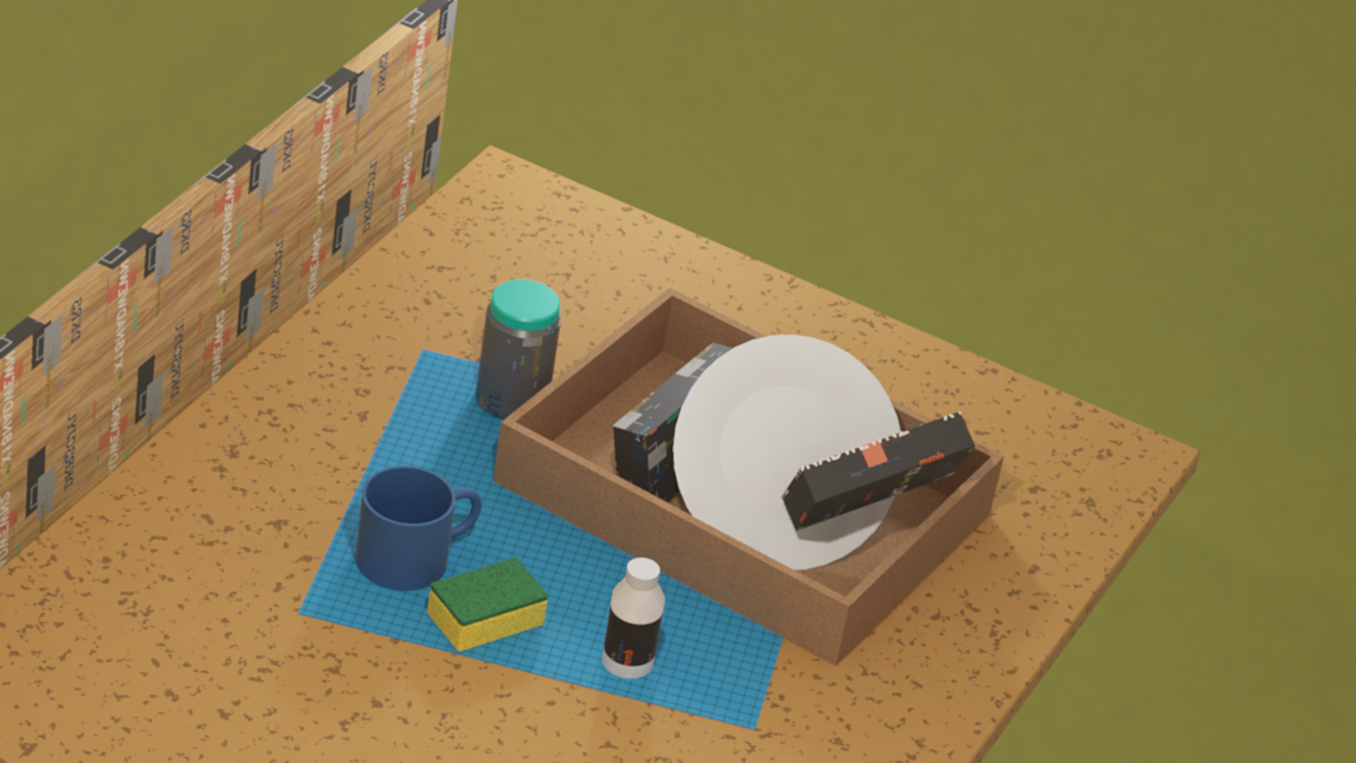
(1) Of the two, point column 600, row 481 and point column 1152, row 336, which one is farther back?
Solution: point column 1152, row 336
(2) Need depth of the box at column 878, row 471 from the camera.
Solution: approximately 3.59 m
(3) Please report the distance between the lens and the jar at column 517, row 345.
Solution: approximately 3.73 m
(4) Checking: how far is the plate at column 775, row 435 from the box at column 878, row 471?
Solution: approximately 0.14 m
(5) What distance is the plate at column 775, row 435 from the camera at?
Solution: approximately 3.68 m
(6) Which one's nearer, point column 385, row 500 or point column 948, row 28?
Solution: point column 385, row 500
